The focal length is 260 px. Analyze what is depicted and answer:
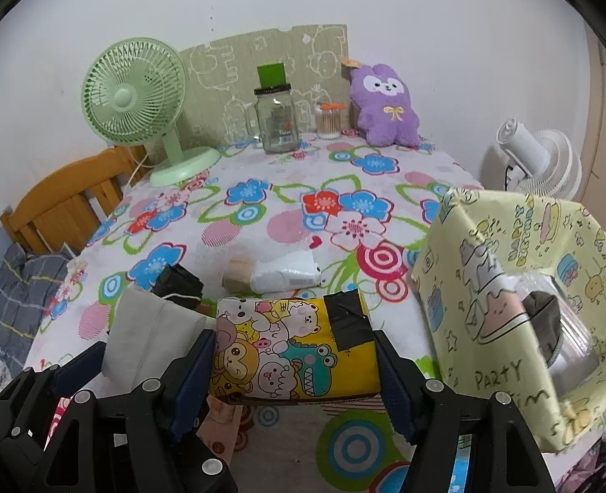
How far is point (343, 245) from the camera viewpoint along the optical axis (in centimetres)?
26.4

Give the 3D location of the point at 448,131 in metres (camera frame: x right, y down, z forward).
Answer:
(0.414, -0.337, 0.590)

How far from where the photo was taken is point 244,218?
0.324 metres

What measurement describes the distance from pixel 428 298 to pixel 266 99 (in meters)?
0.430

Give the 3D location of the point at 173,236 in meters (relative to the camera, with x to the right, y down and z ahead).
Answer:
(-0.176, -0.017, 0.318)

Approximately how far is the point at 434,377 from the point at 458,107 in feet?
2.341

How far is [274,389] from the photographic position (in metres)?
0.089

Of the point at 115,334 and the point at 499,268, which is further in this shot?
the point at 115,334

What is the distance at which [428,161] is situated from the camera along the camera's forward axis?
0.419 meters

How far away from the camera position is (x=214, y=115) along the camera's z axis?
55.2cm

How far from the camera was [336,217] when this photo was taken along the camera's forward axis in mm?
298

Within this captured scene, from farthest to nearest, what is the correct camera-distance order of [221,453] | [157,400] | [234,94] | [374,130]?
1. [234,94]
2. [374,130]
3. [221,453]
4. [157,400]

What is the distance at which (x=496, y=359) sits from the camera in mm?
81

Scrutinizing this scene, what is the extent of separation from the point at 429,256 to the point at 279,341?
0.417 ft

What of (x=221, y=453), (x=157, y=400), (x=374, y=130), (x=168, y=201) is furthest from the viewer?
(x=374, y=130)

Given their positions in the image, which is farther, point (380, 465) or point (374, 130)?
point (374, 130)

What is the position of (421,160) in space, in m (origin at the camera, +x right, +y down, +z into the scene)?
(0.220, -0.163, 0.420)

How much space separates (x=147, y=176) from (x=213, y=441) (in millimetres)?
619

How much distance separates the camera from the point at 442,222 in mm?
145

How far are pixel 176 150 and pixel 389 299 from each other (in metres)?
0.516

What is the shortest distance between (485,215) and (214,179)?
424 mm

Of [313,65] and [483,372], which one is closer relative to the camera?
[483,372]

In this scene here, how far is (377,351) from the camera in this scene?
95mm
